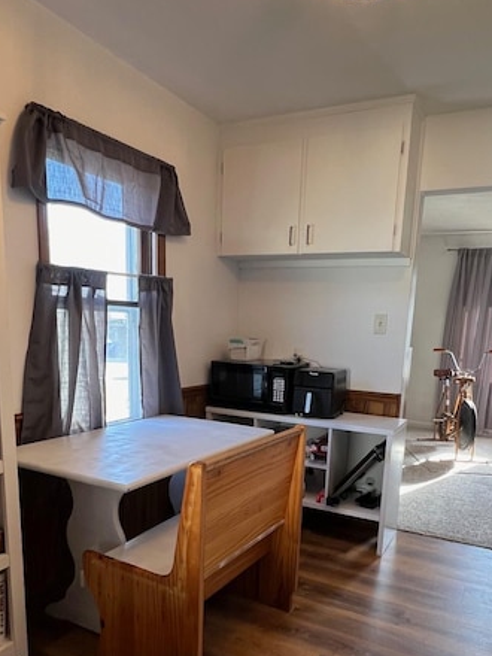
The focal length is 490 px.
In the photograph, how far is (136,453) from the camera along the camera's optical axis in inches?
75.5

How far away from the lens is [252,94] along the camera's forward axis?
2899 millimetres

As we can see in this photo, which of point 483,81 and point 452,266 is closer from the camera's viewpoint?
point 483,81

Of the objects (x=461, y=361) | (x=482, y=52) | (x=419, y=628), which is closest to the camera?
(x=419, y=628)

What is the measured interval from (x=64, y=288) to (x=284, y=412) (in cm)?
140

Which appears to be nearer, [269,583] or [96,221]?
[269,583]

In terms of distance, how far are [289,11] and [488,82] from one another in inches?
43.4

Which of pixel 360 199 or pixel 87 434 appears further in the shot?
pixel 360 199

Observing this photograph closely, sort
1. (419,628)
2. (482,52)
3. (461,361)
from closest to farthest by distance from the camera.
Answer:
(419,628) < (482,52) < (461,361)

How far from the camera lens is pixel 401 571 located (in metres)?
2.40

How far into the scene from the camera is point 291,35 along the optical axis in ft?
7.56

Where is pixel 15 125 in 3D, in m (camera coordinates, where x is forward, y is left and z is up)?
(2.13, 0.89, 0.74)

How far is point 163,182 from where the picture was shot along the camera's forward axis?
9.26ft

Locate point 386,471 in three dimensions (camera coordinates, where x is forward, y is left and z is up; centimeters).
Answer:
(262, -80, -84)

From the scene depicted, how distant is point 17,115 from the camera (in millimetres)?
2141

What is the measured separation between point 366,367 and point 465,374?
2680mm

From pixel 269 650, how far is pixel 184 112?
281 centimetres

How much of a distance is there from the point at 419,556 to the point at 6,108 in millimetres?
2914

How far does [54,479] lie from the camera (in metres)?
2.11

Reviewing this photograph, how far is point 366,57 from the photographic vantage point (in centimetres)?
244

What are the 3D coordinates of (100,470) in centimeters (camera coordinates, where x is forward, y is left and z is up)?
(168, 52, -52)

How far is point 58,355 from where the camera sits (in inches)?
85.8

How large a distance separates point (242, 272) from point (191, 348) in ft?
2.47
